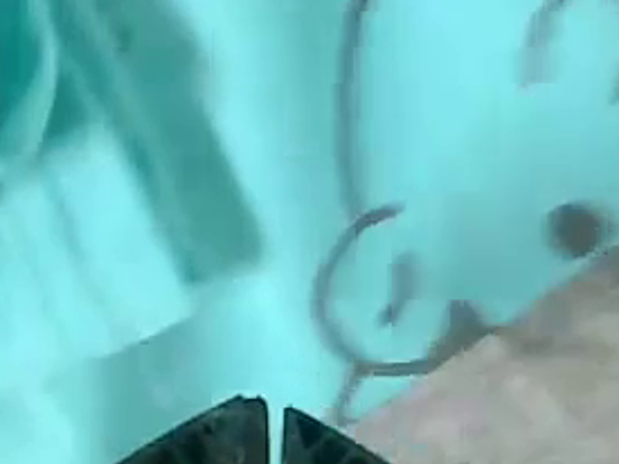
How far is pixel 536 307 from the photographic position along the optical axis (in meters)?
0.168

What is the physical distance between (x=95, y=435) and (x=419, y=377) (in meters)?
0.060

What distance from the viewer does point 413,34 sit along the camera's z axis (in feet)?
0.491

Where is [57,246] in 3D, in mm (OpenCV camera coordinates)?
(-41, 2, 169)

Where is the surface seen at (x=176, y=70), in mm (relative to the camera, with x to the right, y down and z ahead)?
(-20, -24, 155)

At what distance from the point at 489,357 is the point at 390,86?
51mm

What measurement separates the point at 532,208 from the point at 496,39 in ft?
0.091

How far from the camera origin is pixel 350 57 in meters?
0.152

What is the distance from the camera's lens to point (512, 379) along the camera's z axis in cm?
17.4

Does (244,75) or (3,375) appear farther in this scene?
(3,375)

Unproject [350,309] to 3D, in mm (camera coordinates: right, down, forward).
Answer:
(7, 13, 170)

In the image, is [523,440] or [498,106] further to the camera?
[523,440]

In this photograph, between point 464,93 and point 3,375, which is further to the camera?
point 3,375

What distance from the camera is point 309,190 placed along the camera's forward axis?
0.529 feet

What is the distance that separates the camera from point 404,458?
0.602 feet

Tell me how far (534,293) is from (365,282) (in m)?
0.028

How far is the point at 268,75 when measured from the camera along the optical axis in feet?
0.505

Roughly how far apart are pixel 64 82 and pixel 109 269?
0.032 metres

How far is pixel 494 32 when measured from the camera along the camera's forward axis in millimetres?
148

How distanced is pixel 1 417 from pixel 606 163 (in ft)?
0.376

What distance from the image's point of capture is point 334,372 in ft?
0.577
